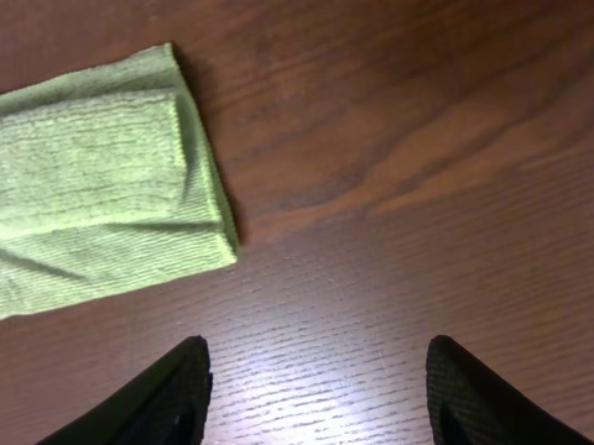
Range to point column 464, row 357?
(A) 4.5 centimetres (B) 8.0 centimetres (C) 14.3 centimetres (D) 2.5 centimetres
(B) 8.0 centimetres
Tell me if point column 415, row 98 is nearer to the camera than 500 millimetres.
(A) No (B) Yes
(B) Yes
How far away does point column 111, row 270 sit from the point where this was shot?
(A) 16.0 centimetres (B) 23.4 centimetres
(B) 23.4 centimetres
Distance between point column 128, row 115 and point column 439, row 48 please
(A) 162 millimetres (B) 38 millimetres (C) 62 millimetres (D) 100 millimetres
(A) 162 millimetres
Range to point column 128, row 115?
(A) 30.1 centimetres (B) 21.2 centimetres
(B) 21.2 centimetres
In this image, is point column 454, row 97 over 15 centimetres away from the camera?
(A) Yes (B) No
(A) Yes
